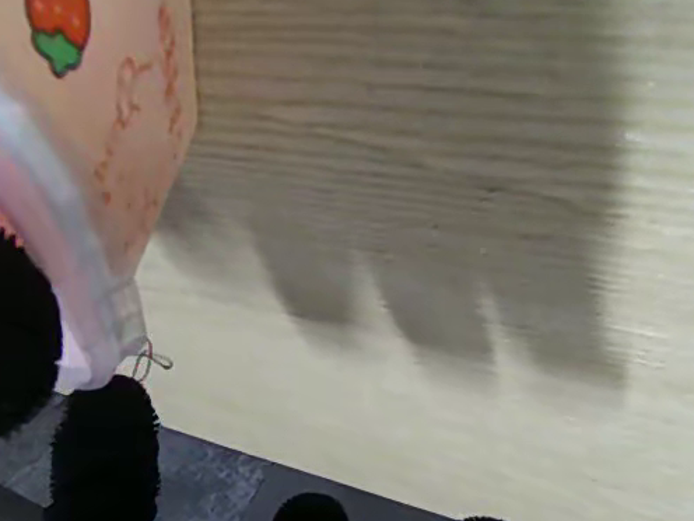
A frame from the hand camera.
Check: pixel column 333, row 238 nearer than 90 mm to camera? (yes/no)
no
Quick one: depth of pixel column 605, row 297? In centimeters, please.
15.3
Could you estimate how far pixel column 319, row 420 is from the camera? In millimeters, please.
270
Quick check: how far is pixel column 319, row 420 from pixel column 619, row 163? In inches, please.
6.7
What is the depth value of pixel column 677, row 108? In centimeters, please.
11.3
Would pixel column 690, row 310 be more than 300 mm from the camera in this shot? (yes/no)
no
